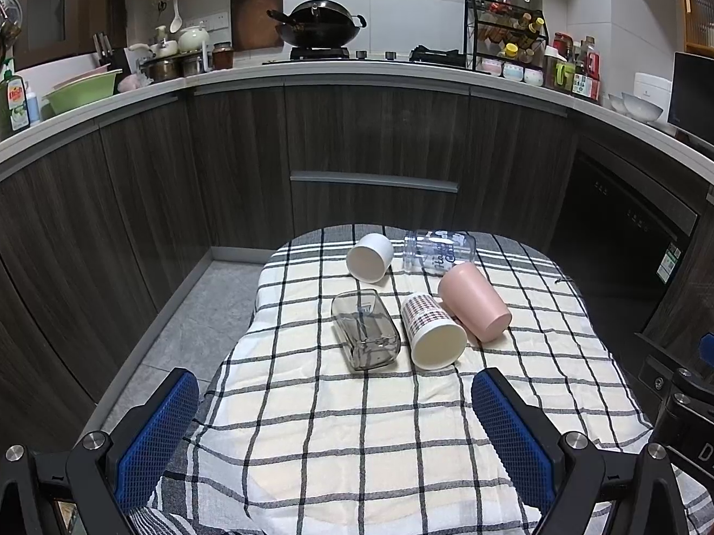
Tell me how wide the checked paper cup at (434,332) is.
64 millimetres.
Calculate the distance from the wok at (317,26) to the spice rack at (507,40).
821 millimetres.
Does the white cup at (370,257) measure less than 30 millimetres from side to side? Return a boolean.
False
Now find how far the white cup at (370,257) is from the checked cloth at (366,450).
301 millimetres.
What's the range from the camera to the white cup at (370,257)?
526 millimetres.
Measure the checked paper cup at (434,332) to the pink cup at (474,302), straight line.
103 millimetres.
